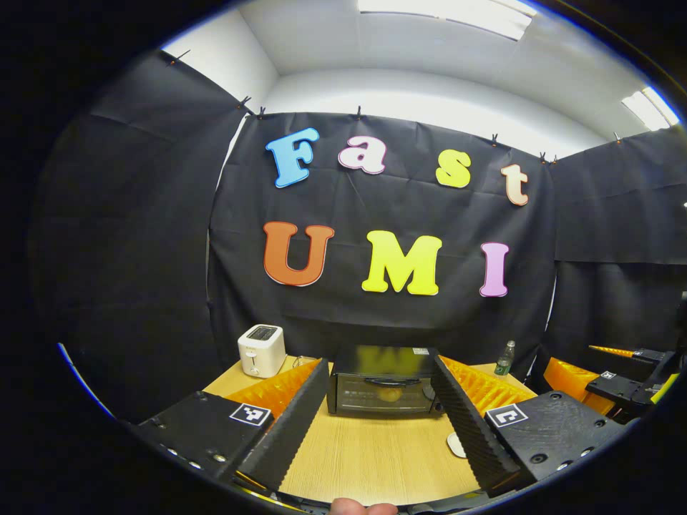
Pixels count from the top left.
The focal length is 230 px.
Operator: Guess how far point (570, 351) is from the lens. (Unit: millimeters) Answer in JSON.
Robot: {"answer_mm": 541}
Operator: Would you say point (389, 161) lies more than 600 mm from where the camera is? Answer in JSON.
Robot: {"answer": true}
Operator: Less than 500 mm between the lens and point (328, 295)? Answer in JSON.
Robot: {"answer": false}
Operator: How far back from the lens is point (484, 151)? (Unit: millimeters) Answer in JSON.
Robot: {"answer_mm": 940}
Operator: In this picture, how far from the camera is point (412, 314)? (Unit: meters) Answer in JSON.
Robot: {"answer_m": 0.905}
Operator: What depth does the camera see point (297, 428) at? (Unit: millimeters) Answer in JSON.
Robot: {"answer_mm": 75}
